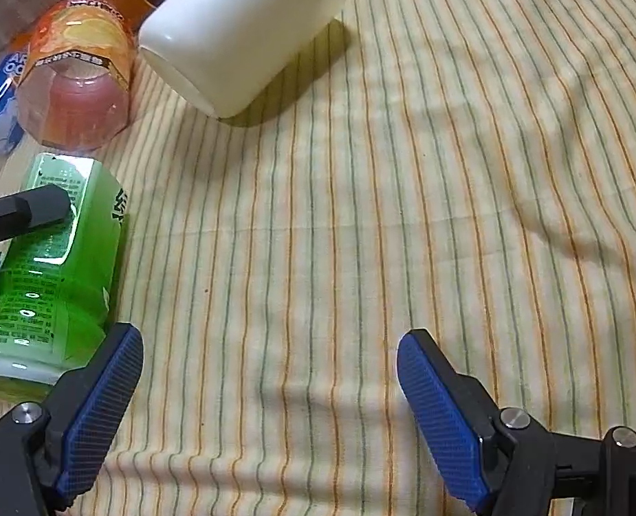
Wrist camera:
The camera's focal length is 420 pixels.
* **range to pixel [39, 288]:** 153 mm
* **pixel [183, 509] z-depth:** 140 mm
* **pixel [343, 83] camera distance:** 198 mm
* **distance camera to pixel [519, 327]:** 128 mm
